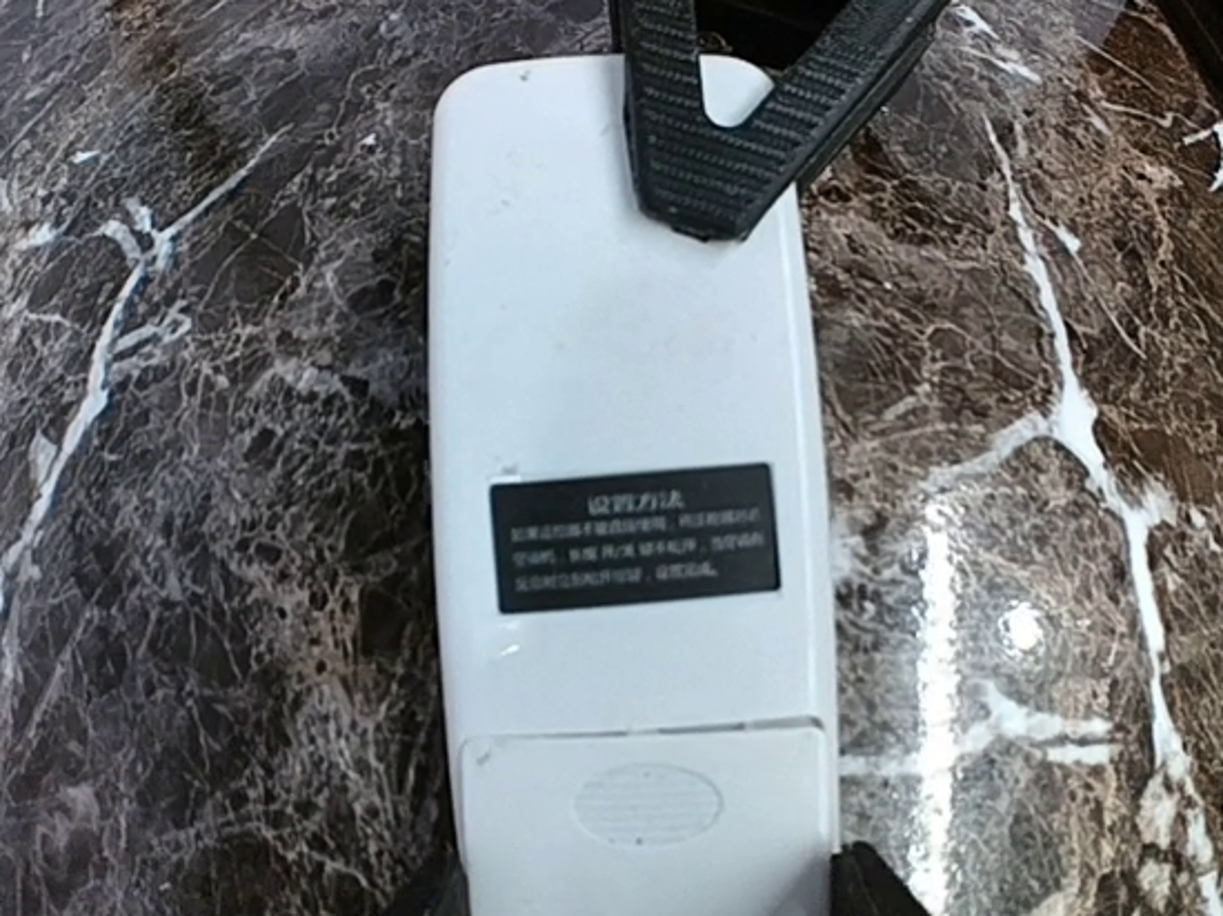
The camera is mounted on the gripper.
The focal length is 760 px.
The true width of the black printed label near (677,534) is 1.6 cm.
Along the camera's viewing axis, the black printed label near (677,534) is 9.7 cm out.
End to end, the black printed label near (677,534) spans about 3.6 cm.
